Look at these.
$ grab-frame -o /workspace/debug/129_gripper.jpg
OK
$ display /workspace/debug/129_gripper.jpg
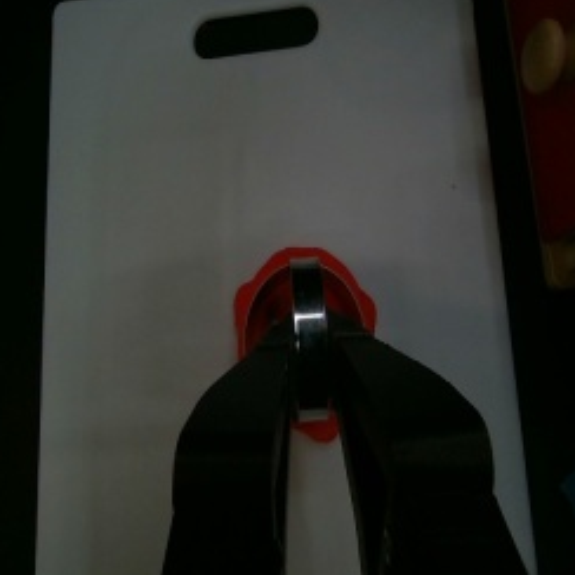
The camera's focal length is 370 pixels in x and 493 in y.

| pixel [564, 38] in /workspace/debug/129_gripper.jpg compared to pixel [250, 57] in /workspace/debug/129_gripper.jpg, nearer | pixel [564, 38] in /workspace/debug/129_gripper.jpg |
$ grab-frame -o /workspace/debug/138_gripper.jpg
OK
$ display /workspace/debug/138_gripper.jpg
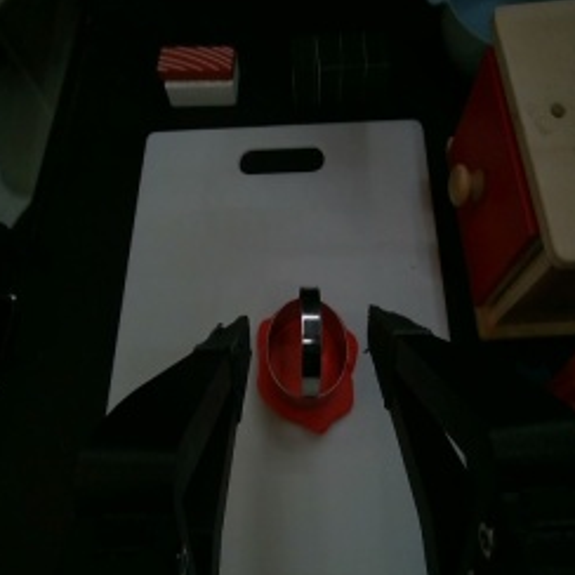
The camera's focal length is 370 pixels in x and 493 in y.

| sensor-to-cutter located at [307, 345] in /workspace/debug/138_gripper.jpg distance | 22.1 cm |
